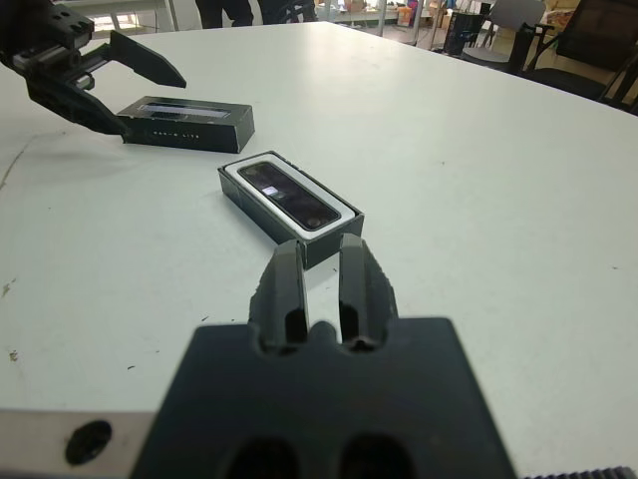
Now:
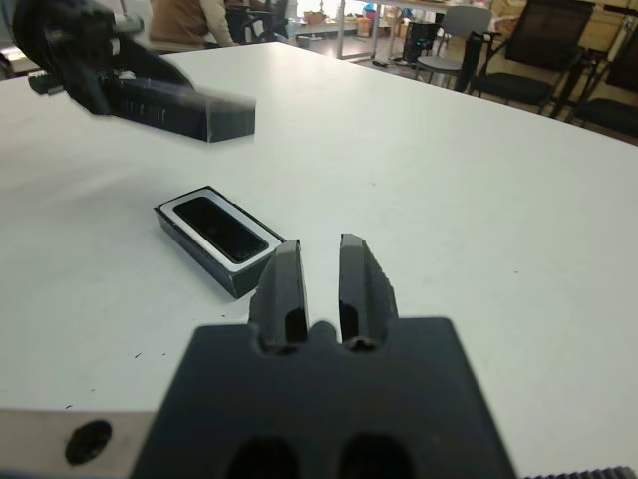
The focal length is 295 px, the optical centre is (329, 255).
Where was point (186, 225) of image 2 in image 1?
[253, 188]
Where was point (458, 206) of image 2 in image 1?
[538, 191]
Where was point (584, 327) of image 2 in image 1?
out of view
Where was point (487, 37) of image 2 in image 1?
[539, 30]
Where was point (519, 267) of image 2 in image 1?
[616, 261]
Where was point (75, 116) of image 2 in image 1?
[129, 82]
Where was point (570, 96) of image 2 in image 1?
[624, 98]
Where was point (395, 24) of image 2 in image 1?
[438, 14]
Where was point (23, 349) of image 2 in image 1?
[83, 303]
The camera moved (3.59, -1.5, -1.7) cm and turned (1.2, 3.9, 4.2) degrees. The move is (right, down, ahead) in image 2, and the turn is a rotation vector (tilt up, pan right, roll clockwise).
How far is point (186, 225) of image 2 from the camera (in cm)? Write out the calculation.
Match in image 1: (253, 188)
Lens distortion: small
Corrected for the turn = (253, 188) rotated by (-1.2, -3.9, -4.2) degrees = (227, 200)
Parallax in x = 227 - 186 = 41 px
Pixels from centre = 227 - 329 = -102 px
Depth = (focal length * move right - pixels from centre * move ahead) / parallax = (295 * 3.59 - (-102) * (-1.7)) / 41 = (1059.05 - 173.4) / 41 = 885.65 / 41 = 21.6 cm
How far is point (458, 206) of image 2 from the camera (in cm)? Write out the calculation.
Match in image 1: (538, 191)
Lens distortion: small
Corrected for the turn = (538, 191) rotated by (-1.2, -3.9, -4.2) degrees = (504, 186)
Parallax in x = 504 - 458 = 46 px
Pixels from centre = 504 - 329 = 175 px
Depth = (focal length * move right - pixels from centre * move ahead) / parallax = (295 * 3.59 - 175 * (-1.7)) / 46 = (1059.05 - (-297.5)) / 46 = 1356.55 / 46 = 29.5 cm
